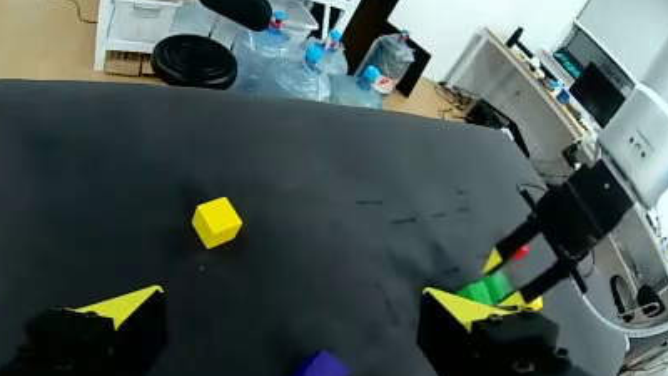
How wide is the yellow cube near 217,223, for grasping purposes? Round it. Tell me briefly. Approximately 4 cm.
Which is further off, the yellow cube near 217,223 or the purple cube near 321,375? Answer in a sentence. The yellow cube is further away.
